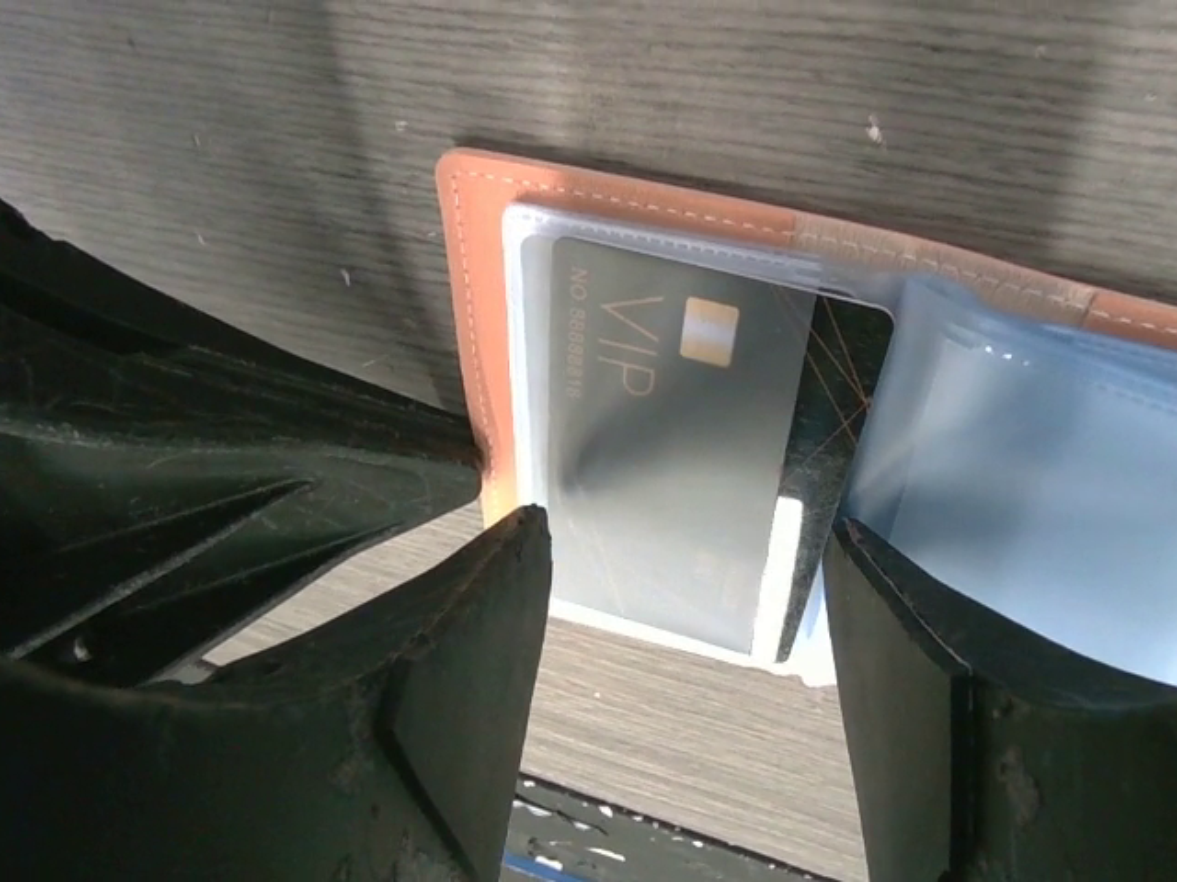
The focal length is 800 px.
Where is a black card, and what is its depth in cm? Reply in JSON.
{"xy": [716, 366], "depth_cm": 13.2}
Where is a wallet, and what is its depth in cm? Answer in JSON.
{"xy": [1170, 476], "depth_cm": 12.0}
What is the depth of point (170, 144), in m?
0.149
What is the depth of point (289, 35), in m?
0.129
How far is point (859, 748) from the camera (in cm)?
11.7
